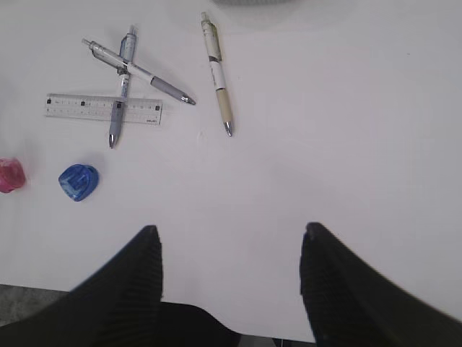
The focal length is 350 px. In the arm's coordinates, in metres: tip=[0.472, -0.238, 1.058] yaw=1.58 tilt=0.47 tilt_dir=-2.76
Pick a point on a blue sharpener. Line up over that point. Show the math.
Blue sharpener: pixel (78, 181)
Where the gripper would land: (269, 183)
Offset right in the image ≈ -0.222 m
Offset up in the image ≈ 0.002 m
Image right, in the arm's axes = (cos(yaw), sin(yaw)) = (cos(1.58), sin(1.58)) = (-0.009, 1.000)
Image up, in the arm's axes = (-sin(yaw), cos(yaw)) = (-1.000, -0.009)
Move = offset right × image right + offset up × image up = -0.222 × (-0.009, 1.000) + 0.002 × (-1.000, -0.009) = (0.000, -0.222) m
Goal = tip + move = (0.472, -0.238) + (0.000, -0.222) = (0.472, -0.460) m
Length of the move = √(0.000² + (-0.222)²) = 0.222 m
Already lined up (within 0.02 m)? 0.222 ≥ 0.02, so no
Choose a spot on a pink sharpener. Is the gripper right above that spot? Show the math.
Pink sharpener: pixel (11, 176)
Where the gripper would land: (269, 183)
Offset right in the image ≈ -0.305 m
Offset up in the image ≈ 0.009 m
Image right, in the arm's axes = (cos(yaw), sin(yaw)) = (cos(1.58), sin(1.58)) = (-0.009, 1.000)
Image up, in the arm's axes = (-sin(yaw), cos(yaw)) = (-1.000, -0.009)
Move = offset right × image right + offset up × image up = -0.305 × (-0.009, 1.000) + 0.009 × (-1.000, -0.009) = (-0.006, -0.305) m
Goal = tip + move = (0.472, -0.238) + (-0.006, -0.305) = (0.466, -0.543) m
Length of the move = √((-0.006)² + (-0.305)²) = 0.305 m
Lined up (within 0.02 m)? 0.305 ≥ 0.02, so no
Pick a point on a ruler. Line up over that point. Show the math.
Ruler: pixel (103, 108)
Where the gripper would land: (269, 183)
Offset right in the image ≈ -0.199 m
Offset up in the image ≈ 0.090 m
Image right, in the arm's axes = (cos(yaw), sin(yaw)) = (cos(1.58), sin(1.58)) = (-0.009, 1.000)
Image up, in the arm's axes = (-sin(yaw), cos(yaw)) = (-1.000, -0.009)
Move = offset right × image right + offset up × image up = -0.199 × (-0.009, 1.000) + 0.090 × (-1.000, -0.009) = (-0.088, -0.200) m
Goal = tip + move = (0.472, -0.238) + (-0.088, -0.200) = (0.384, -0.438) m
Length of the move = √((-0.088)² + (-0.200)²) = 0.219 m
Already lined up (within 0.02 m)? 0.219 ≥ 0.02, so no
